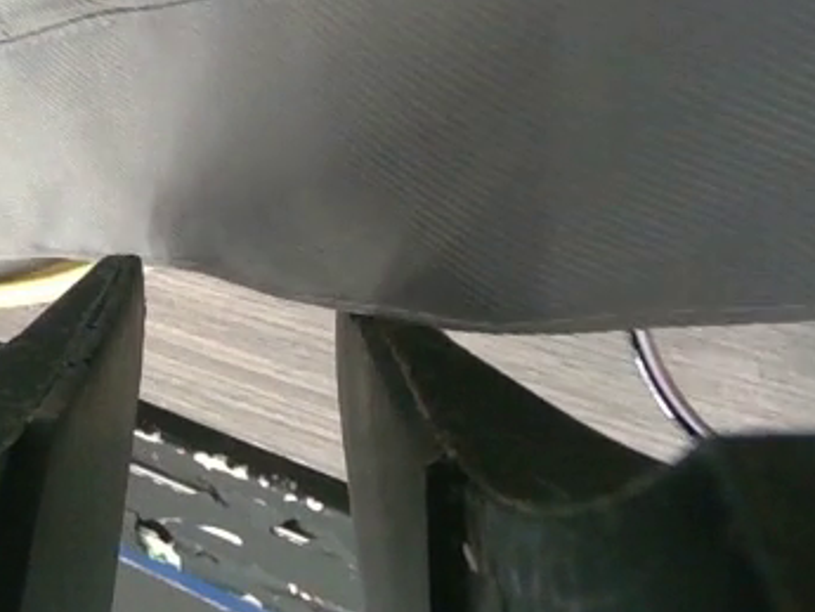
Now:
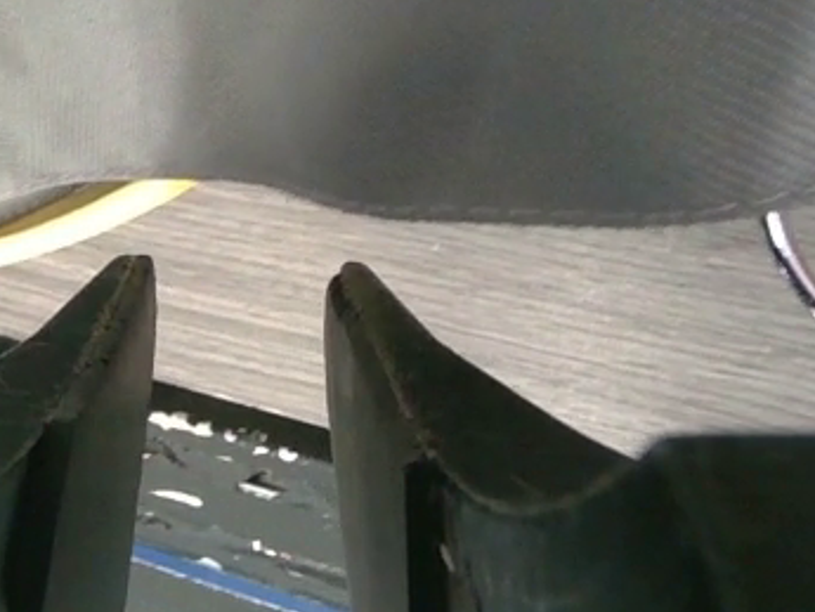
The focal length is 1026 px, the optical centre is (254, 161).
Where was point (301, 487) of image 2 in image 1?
[328, 537]
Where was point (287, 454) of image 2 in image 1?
[313, 504]
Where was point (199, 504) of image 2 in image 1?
[240, 542]
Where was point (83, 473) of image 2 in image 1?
on the gripper
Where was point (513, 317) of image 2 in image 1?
hidden
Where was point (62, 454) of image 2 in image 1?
on the gripper
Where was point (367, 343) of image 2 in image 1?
on the gripper
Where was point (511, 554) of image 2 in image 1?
on the gripper
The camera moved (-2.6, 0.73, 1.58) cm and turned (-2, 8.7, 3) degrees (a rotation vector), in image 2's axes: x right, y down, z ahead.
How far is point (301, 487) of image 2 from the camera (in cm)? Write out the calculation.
In image 1: (328, 537)
Lens distortion: small
Without the rotation = (328, 537) rotated by (2, -8.7, -3) degrees = (190, 496)
Shift in x = 190 - 301 = -111 px
Pixels from centre = 190 - 254 = -64 px
Depth = (focal length * move right - pixels from centre * move ahead) / shift = (1026 * (-2.6) - (-64) * 1.58) / (-111) = (-2667.6 - (-101.12)) / (-111) = -2566.48 / (-111) = 23.1 cm
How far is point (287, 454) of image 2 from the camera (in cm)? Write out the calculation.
In image 1: (313, 504)
Lens distortion: small
Without the rotation = (313, 504) rotated by (2, -8.7, -3) degrees = (174, 466)
Shift in x = 174 - 287 = -113 px
Pixels from centre = 174 - 254 = -80 px
Depth = (focal length * move right - pixels from centre * move ahead) / shift = (1026 * (-2.6) - (-80) * 1.58) / (-113) = (-2667.6 - (-126.4)) / (-113) = -2541.2 / (-113) = 22.5 cm
